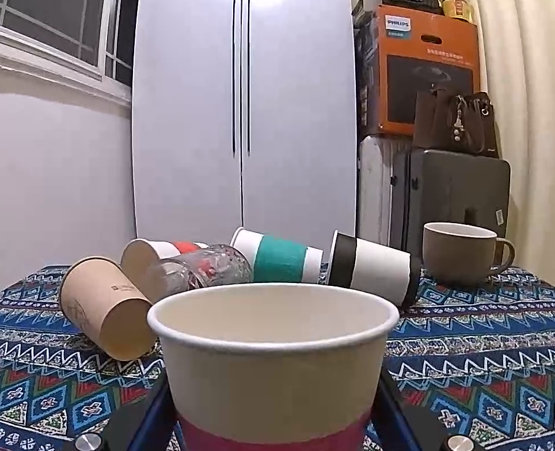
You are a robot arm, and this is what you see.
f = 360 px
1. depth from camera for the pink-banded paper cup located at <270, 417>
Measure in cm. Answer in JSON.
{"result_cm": 7.1}
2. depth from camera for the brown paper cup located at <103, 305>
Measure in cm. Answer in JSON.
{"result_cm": 22.7}
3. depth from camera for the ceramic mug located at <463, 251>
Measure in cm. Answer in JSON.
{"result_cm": 38.4}
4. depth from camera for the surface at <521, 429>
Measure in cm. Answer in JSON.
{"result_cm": 14.9}
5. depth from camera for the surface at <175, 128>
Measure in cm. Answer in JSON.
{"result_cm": 150.3}
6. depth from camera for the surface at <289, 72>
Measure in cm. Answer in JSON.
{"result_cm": 146.8}
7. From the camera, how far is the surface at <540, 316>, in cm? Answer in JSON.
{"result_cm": 30.4}
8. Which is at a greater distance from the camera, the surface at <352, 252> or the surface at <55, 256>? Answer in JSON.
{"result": "surface at <55, 256>"}
